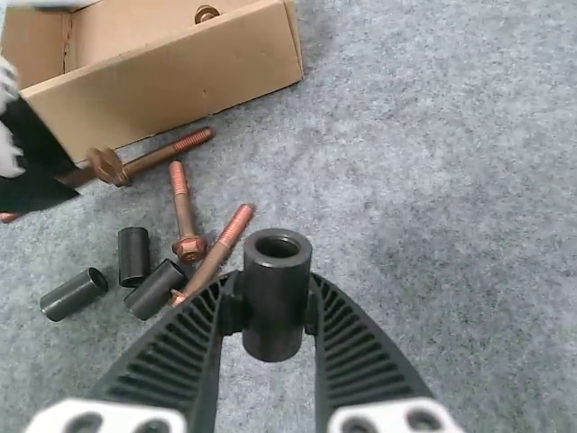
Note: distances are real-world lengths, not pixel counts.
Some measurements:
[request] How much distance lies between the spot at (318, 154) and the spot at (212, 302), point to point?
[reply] 171 mm
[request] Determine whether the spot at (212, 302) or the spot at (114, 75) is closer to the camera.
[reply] the spot at (212, 302)
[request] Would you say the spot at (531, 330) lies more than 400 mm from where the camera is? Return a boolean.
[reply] false
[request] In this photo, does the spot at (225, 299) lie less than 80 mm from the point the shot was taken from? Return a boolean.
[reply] false
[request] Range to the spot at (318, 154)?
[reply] 268 mm
